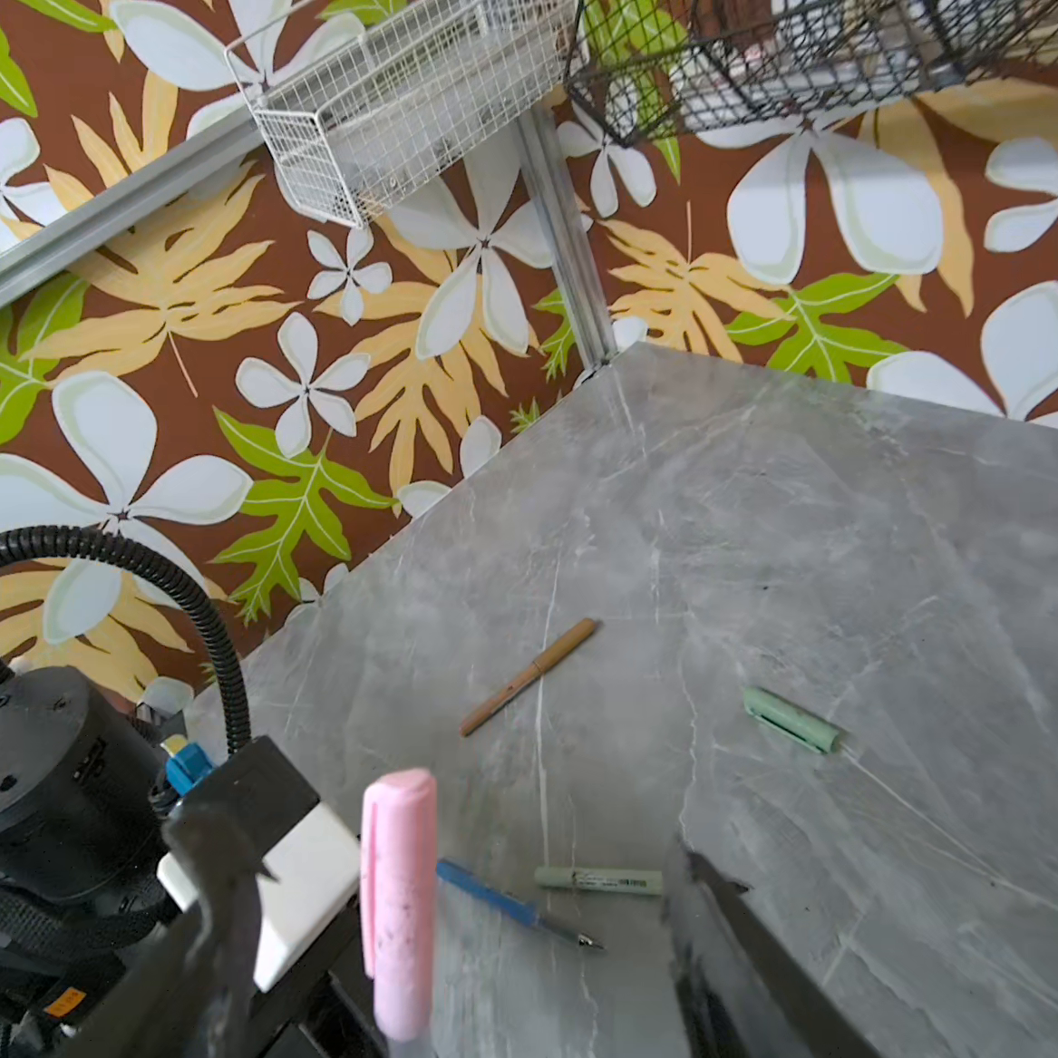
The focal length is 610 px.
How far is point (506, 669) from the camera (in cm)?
52.2
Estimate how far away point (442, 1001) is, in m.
0.369
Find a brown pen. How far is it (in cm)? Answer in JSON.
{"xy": [582, 628], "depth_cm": 50.5}
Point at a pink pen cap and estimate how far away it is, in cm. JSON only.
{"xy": [401, 795], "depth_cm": 12.0}
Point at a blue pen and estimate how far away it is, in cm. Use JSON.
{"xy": [516, 908], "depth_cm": 37.8}
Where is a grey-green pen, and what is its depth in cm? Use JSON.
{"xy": [636, 881], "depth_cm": 36.0}
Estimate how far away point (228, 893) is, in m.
0.082
